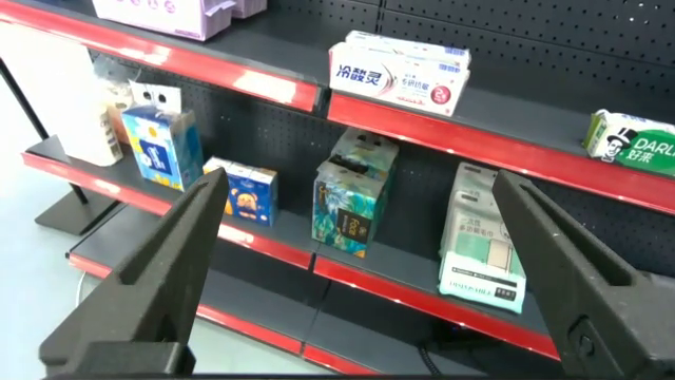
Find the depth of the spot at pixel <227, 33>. 62.3 centimetres
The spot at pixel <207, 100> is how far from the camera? 96.4 centimetres
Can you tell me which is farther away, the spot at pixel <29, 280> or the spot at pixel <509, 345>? the spot at pixel <29, 280>
